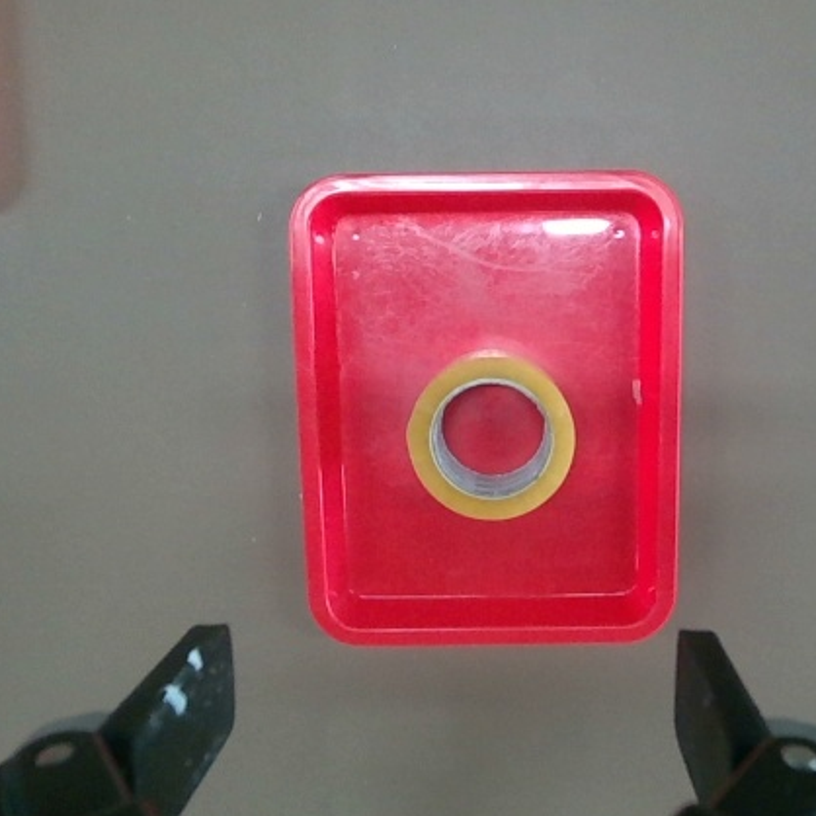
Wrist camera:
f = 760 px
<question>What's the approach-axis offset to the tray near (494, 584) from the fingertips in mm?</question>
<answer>392 millimetres.</answer>
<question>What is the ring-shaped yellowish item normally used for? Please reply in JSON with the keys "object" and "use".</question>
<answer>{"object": "roll of tape", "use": "sticking things together or sealing packages"}</answer>
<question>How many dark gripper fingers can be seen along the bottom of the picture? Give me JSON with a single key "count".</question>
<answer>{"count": 2}</answer>
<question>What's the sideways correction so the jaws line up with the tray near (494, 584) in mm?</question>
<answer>1 millimetre right.</answer>
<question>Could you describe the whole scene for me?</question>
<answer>A red rectangular tray with rounded corners lies on a plain grey surface, with a roll of yellowish tape resting inside it. Two dark gripper fingers reach in from the bottom corners, and a blurry pinkish-brown shape shows at the upper left edge.</answer>
